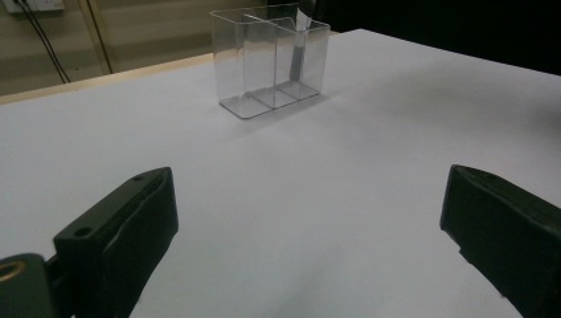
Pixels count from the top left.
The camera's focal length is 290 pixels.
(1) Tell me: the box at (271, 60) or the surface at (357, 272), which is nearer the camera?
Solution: the surface at (357, 272)
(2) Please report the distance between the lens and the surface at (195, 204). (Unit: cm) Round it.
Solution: 22 centimetres
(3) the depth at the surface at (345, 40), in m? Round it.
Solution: 0.60 metres
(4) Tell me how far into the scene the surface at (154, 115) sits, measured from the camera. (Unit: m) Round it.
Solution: 0.32 metres
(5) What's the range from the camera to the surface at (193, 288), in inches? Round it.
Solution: 6 inches
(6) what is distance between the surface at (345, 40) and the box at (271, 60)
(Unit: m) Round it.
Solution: 0.36 metres
